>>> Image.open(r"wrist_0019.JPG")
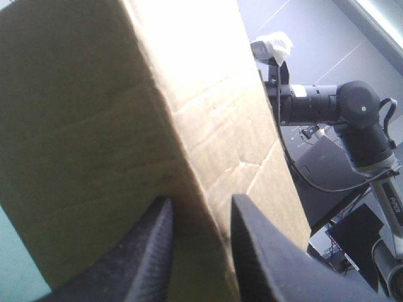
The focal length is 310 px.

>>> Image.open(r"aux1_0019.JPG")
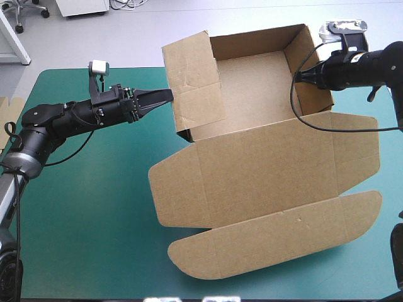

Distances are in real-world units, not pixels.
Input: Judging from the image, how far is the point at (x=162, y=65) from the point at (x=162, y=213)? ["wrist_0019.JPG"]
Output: roughly 0.050 m
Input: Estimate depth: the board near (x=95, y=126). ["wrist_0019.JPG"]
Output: About 0.113 m from the camera.
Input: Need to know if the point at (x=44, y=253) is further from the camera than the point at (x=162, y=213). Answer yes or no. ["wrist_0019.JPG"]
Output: Yes.
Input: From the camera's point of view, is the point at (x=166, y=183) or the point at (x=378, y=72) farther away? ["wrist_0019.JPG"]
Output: Farther: the point at (x=378, y=72)
